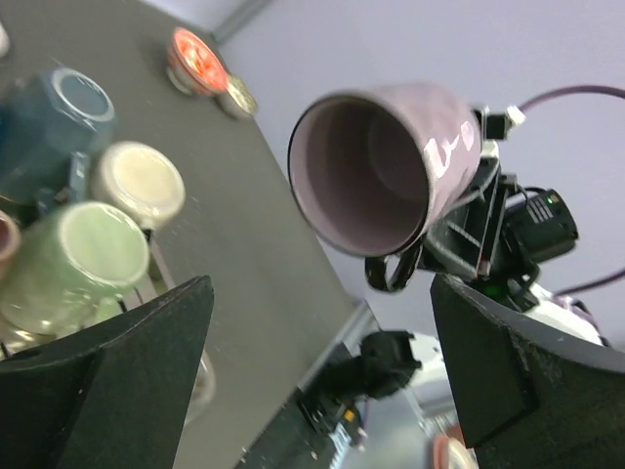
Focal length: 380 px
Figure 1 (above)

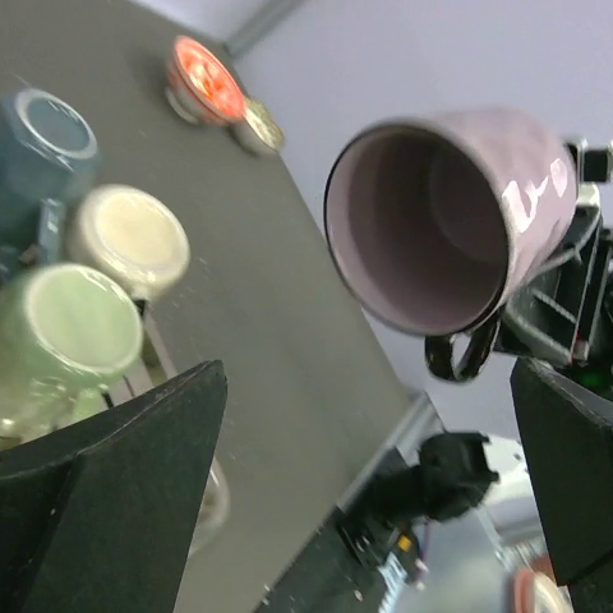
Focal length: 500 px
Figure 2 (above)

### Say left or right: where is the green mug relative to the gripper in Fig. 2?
Left.

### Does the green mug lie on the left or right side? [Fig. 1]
Left.

